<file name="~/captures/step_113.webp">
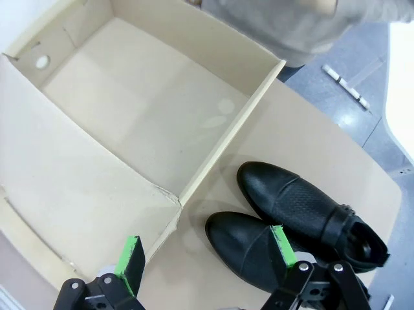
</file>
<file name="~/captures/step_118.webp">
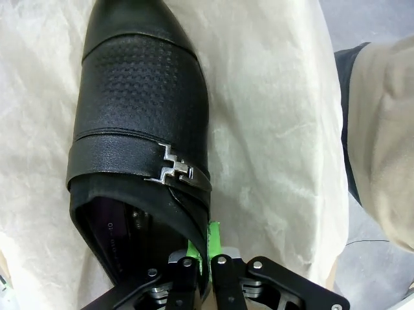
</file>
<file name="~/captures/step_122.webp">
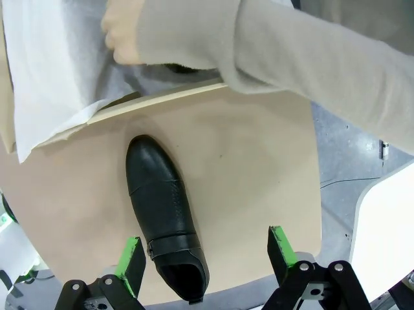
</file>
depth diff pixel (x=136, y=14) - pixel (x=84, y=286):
8.3 cm
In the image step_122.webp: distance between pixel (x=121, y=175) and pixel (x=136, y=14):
25.1 cm
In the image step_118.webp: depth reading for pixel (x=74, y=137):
11.1 cm
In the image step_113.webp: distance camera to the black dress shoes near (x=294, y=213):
29.1 cm
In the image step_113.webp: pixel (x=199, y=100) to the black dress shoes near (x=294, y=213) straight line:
22.2 cm
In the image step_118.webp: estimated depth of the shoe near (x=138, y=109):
10.8 cm
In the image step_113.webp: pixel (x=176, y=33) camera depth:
33.5 cm
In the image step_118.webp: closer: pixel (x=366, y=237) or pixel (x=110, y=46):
Pixel (x=110, y=46)
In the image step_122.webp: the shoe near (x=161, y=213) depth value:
31.0 cm
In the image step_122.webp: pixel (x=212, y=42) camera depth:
15.6 cm
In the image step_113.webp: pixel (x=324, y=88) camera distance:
145.2 cm
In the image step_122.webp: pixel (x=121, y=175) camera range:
35.6 cm
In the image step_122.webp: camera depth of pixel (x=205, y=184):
37.3 cm
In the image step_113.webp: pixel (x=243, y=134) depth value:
36.4 cm
